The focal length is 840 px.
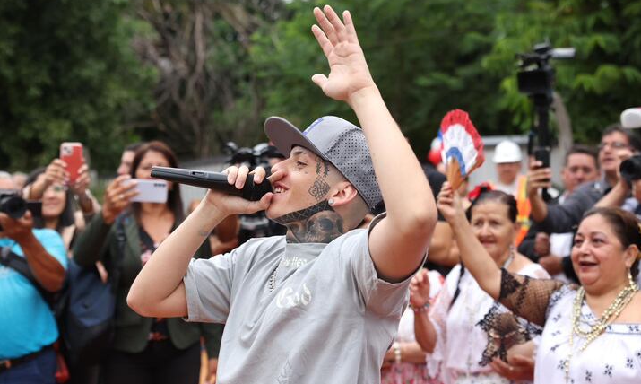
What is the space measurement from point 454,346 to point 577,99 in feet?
30.2

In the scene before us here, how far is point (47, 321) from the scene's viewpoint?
4886 mm

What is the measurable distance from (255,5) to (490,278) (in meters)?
22.3

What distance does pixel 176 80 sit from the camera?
25144 millimetres

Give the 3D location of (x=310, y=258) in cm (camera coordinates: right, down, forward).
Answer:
(-3, 21, 259)

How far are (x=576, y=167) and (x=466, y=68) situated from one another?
10.6m

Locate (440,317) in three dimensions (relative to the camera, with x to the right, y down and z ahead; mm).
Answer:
(641, 668, 4470)

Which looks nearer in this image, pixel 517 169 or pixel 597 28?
pixel 517 169

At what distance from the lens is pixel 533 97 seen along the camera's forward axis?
554cm

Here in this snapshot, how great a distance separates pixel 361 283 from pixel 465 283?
2.18m

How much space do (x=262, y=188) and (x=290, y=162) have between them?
135mm

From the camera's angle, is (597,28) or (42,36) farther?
(42,36)

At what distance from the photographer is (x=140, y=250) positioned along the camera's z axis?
4922 millimetres

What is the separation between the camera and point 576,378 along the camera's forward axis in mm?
3488

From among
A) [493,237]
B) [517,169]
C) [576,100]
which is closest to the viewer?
[493,237]

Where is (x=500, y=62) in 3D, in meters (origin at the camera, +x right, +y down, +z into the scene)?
(2.80, -2.02, 13.05)

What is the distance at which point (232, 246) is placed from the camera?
5.67 meters

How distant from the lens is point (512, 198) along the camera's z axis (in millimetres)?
4561

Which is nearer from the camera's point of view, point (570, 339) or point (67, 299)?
point (570, 339)

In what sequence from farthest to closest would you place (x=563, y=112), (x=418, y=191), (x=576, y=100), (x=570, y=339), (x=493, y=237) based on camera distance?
(x=576, y=100), (x=563, y=112), (x=493, y=237), (x=570, y=339), (x=418, y=191)

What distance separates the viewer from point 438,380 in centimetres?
458

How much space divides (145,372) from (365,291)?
2806mm

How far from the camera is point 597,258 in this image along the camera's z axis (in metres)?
3.64
